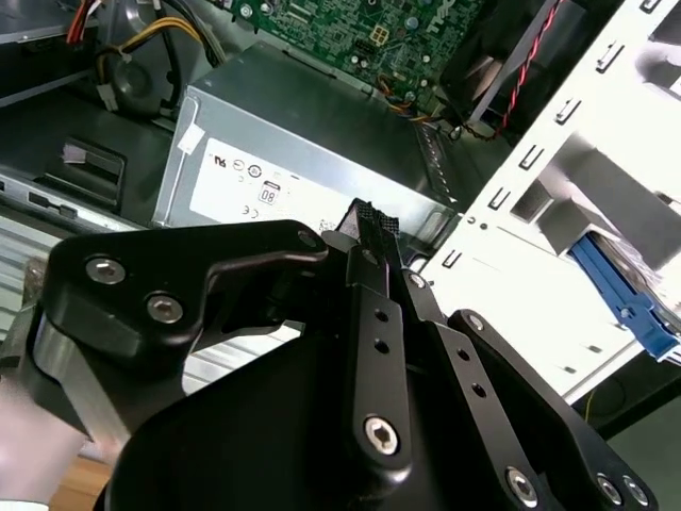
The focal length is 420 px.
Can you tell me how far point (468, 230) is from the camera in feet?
0.66

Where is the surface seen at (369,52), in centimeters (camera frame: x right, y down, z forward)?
(2.2, -14.2, 29.6)

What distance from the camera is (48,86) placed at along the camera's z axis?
276mm

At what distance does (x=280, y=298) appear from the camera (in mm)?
106

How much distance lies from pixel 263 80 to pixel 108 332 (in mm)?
203

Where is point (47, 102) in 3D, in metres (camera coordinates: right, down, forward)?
(-0.214, -0.110, 0.305)

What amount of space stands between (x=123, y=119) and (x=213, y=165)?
0.18 m

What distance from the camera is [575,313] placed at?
0.45 m

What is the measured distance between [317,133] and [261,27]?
0.14 m

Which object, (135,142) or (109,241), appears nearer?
(109,241)

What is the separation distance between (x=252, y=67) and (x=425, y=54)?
0.12 meters

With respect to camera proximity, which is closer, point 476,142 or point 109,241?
point 109,241

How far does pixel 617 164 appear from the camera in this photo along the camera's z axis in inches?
13.62

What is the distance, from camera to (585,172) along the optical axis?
1.120 feet

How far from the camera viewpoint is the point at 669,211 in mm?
249

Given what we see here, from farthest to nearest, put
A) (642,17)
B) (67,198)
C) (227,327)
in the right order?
1. (67,198)
2. (642,17)
3. (227,327)

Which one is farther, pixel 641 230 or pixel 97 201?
pixel 641 230

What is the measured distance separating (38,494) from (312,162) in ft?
1.31

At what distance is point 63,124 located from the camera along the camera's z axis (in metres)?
0.29

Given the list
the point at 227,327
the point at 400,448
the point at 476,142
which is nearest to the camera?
the point at 400,448

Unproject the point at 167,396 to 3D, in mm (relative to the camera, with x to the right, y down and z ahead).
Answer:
(-28, 24, 69)

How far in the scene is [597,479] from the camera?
7.7 centimetres

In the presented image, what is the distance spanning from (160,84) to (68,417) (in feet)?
1.03
